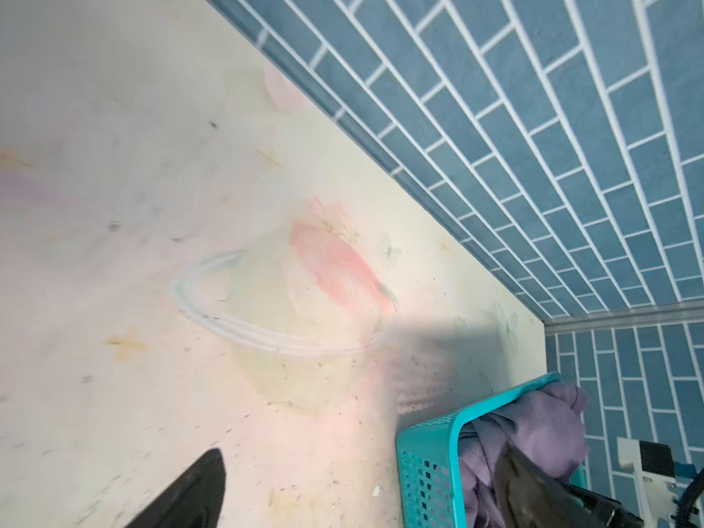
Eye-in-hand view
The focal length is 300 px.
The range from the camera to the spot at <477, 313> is 561 millimetres.
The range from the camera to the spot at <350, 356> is 340 millimetres.
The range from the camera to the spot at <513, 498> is 77 millimetres.
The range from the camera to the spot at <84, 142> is 231 millimetres.
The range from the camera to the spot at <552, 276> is 621 millimetres.
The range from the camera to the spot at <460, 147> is 418 millimetres.
